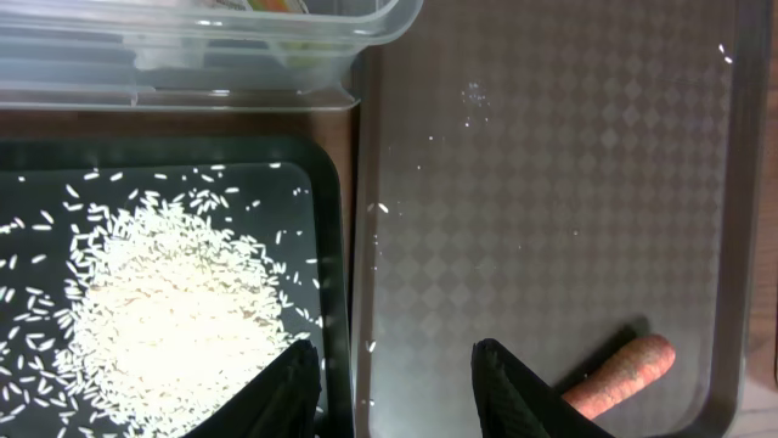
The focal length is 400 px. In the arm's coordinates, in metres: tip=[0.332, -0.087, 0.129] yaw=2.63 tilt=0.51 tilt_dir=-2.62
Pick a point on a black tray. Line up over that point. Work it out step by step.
Black tray: at (52, 162)
Spot straight below the gripper: (326, 273)
Gap right in the picture ≈ -0.130 m
Gap up in the picture ≈ 0.059 m
Picture right, in the arm's axes = (cos(yaw), sin(yaw)) = (cos(2.63), sin(2.63)) = (-0.872, 0.490)
Picture up, in the arm's axes = (-sin(yaw), cos(yaw)) = (-0.490, -0.872)
Move = gap right × picture right + gap up × picture up = -0.130 × (-0.872, 0.490) + 0.059 × (-0.490, -0.872) = (0.084, -0.115) m
Target = tip + move = (0.332, -0.087) + (0.084, -0.115) = (0.416, -0.202) m
Length of the move = √(0.084² + (-0.115)²) = 0.142 m
Already lined up (within 0.02 m)? 0.142 ≥ 0.02, so no
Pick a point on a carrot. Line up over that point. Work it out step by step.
Carrot: at (638, 364)
Spot straight below the gripper: (326, 273)
Gap right in the picture ≈ 0.201 m
Gap up in the picture ≈ -0.064 m
Picture right, in the arm's axes = (cos(yaw), sin(yaw)) = (cos(2.63), sin(2.63)) = (-0.872, 0.490)
Picture up, in the arm's axes = (-sin(yaw), cos(yaw)) = (-0.490, -0.872)
Move = gap right × picture right + gap up × picture up = 0.201 × (-0.872, 0.490) + (-0.064) × (-0.490, -0.872) = (-0.144, 0.154) m
Target = tip + move = (0.332, -0.087) + (-0.144, 0.154) = (0.188, 0.067) m
Length of the move = √((-0.144)² + 0.154²) = 0.211 m
Already lined up (within 0.02 m)? 0.211 ≥ 0.02, so no
